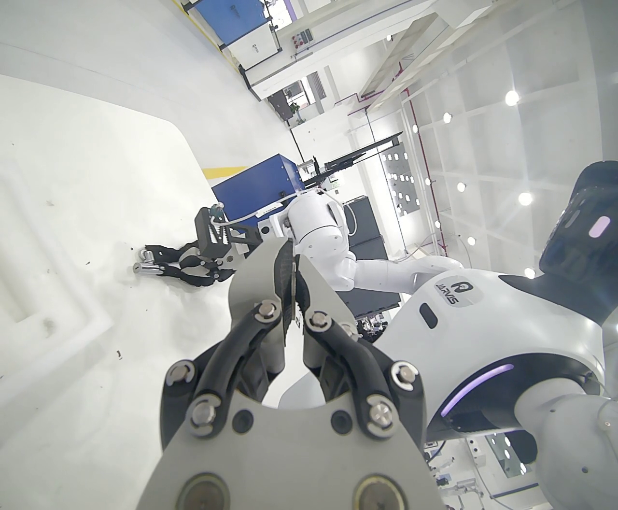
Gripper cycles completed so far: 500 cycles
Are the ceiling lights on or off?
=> They are on.
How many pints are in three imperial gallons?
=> 24 pints
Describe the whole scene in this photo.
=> A grey and black gripper fills the lower middle of the view, with a white humanoid robot to its right and another black gripper further off over a white surface. Behind them is a bright indoor space with blue cabinets, white walls and ceiling lights. The room appears tilted because of the camera's angle.
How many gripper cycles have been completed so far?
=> 500 gripper cycles have been completed so far.
So how far is the spot at pixel (221, 132) from the spot at pixel (343, 47), in metres?
=> 3.57 m.
Camera-to-spot at pixel (343, 47) range, in metres?
=> 4.24 m.
